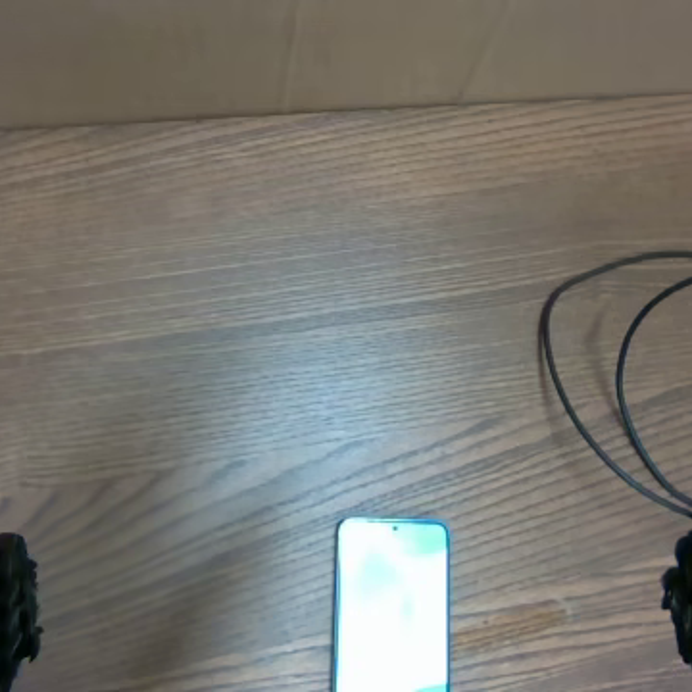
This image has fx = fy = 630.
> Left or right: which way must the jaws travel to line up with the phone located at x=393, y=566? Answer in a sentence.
I'm going with right.
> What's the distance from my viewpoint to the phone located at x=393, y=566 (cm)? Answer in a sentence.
It's 41.1 centimetres away.
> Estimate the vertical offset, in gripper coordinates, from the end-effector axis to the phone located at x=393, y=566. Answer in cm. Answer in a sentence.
It's 23.8 centimetres down in the gripper's frame.
